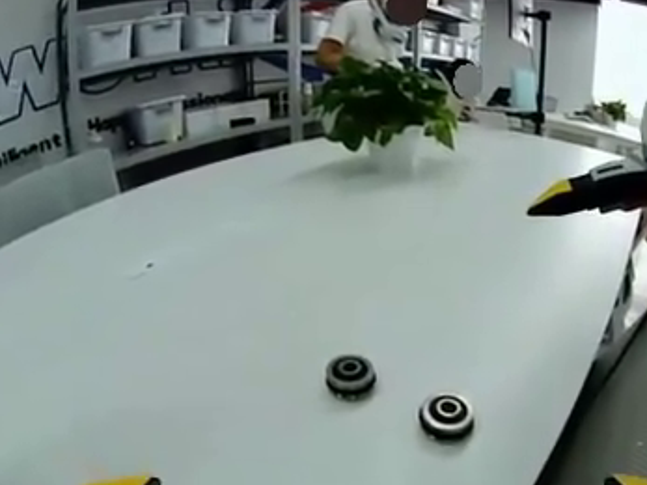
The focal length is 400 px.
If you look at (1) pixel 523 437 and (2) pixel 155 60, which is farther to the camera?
(2) pixel 155 60

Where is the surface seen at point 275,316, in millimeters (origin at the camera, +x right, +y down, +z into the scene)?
(-57, 82, 445)

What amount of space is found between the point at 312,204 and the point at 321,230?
145 mm

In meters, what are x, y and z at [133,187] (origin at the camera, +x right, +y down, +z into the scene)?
(-1.365, -0.426, 2.583)

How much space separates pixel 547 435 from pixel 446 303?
8.23 inches

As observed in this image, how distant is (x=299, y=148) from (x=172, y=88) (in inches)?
71.62

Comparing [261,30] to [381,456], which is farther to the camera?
[261,30]

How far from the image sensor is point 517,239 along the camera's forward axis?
594mm

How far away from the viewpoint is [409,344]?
0.381 meters

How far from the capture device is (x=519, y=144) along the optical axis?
4.722 ft

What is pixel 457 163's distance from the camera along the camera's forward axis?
43.43 inches

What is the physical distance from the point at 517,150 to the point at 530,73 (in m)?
0.908

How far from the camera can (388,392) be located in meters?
0.322

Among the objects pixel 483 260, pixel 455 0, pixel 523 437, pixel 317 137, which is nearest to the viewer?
pixel 523 437

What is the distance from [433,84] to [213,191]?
59.3cm

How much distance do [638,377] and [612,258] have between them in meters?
0.353

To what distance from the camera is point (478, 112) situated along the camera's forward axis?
2.119 meters

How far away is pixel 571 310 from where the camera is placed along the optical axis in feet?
1.325

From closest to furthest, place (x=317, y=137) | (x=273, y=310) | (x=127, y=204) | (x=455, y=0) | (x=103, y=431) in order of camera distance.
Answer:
(x=103, y=431) < (x=273, y=310) < (x=127, y=204) < (x=317, y=137) < (x=455, y=0)

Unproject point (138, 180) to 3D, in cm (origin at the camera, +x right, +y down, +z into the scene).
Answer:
(-132.7, -47.6, 259.4)

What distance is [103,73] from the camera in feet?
5.921

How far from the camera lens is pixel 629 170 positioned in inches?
10.26

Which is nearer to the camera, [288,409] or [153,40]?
[288,409]
